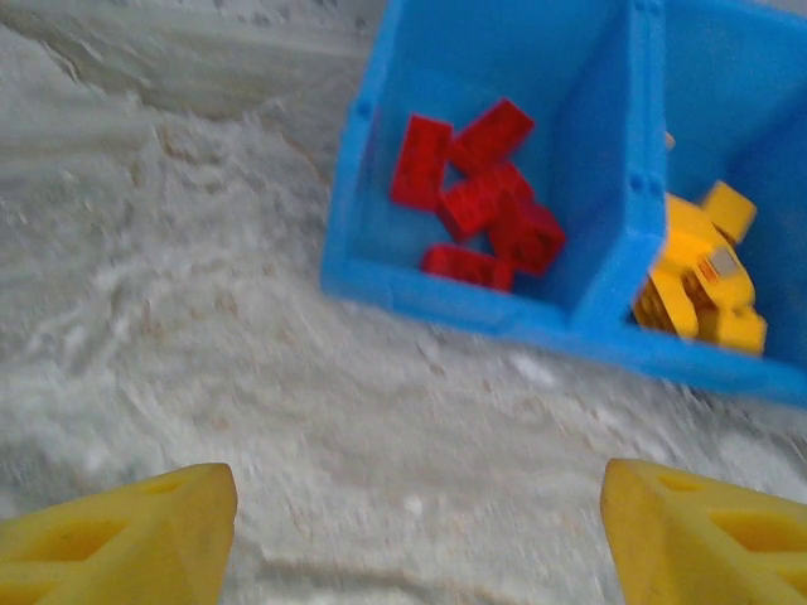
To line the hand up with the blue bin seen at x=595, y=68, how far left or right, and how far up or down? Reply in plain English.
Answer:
Correction is 121 millimetres to the right and 72 millimetres up.
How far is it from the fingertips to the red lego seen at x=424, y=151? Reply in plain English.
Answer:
287 millimetres.
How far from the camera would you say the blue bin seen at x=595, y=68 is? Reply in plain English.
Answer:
About 332 millimetres.
